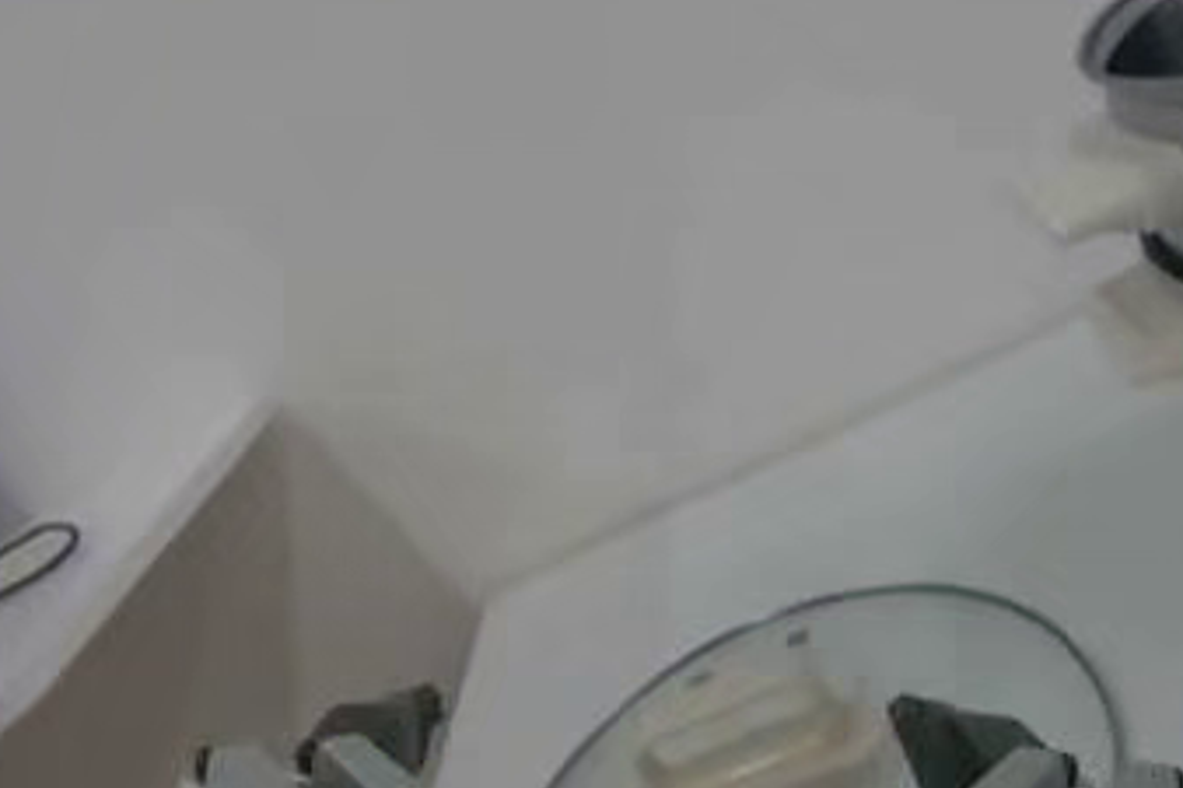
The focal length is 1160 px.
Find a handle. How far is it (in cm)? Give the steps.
Location: (1121, 183)
Endpoints: (1053, 236), (1165, 145)
Size in the image = √((1165 - 1053)² + (236 - 145)²) = 144 px
Actual size ≈ 4.3 cm
Depth = focal length · actual size / size in the image = 1160 · 4.3 / 144 = 34.6 cm
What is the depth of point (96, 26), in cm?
70.5
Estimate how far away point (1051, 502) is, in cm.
58.7
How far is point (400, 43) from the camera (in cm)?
70.0
